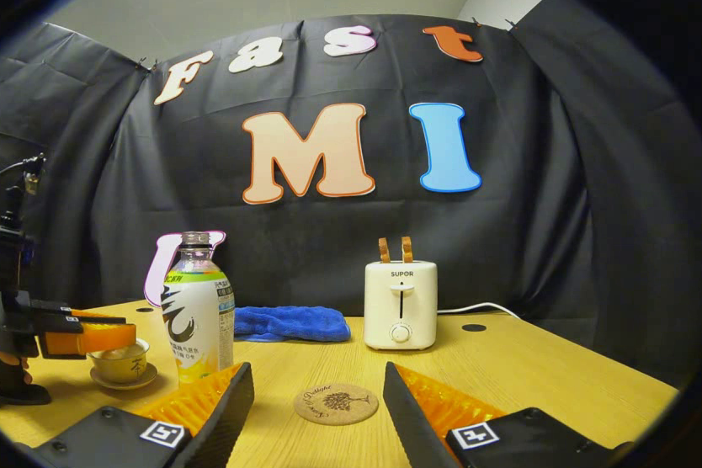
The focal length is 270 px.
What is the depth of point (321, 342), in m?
0.499
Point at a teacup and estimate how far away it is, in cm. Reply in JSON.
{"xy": [120, 363], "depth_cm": 20.6}
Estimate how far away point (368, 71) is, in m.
0.694
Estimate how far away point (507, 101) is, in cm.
55.3
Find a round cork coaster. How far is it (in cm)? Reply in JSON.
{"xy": [336, 404], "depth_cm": 25.7}
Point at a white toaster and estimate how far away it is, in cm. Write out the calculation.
Pixel: (399, 305)
Opposite edges: (364, 305), (437, 305)
Apparent size = 437 - 364 = 73 px
Actual size ≈ 12.2 cm
Depth = focal length × actual size / apparent size = 270 × 12.2 / 73 = 45.1 cm
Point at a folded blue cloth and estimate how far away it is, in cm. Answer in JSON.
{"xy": [289, 323], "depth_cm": 53.6}
